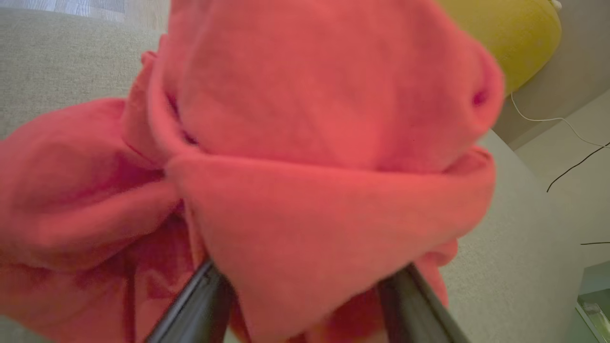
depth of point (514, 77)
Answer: 28.3 in
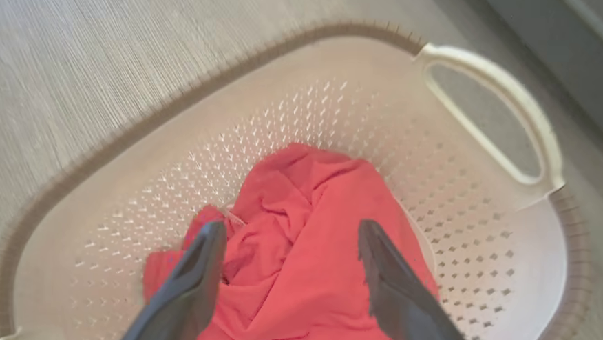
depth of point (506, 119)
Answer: 15.0 in
